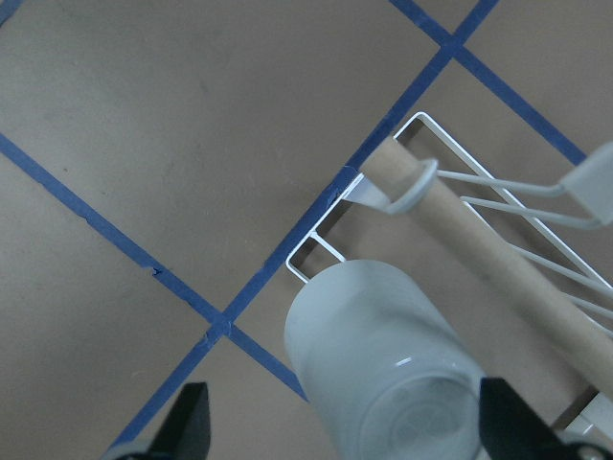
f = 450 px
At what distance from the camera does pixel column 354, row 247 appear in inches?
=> about 11.8 inches
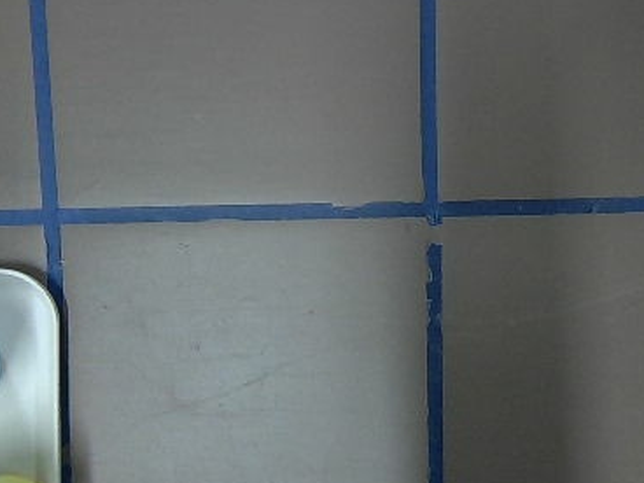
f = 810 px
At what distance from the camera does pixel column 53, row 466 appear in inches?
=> about 20.9 inches
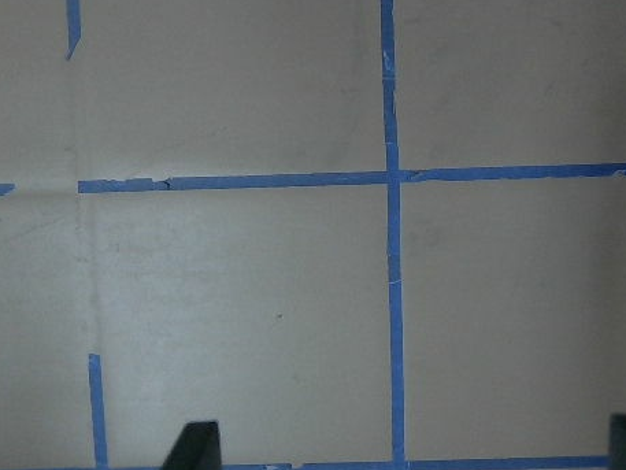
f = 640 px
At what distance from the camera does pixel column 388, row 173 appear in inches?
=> about 19.6 inches
